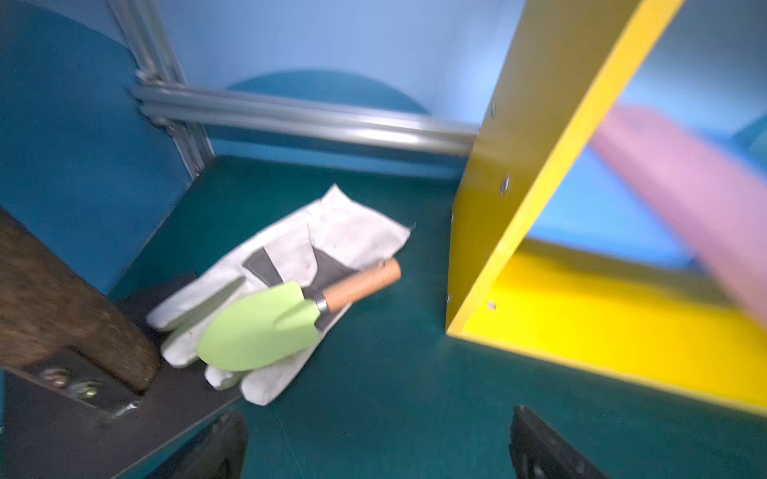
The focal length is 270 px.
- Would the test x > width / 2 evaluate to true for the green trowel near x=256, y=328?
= no
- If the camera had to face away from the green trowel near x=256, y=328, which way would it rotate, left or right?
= right
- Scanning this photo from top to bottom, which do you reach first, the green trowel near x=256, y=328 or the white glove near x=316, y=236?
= the white glove
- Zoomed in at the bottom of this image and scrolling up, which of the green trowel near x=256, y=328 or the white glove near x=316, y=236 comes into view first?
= the green trowel
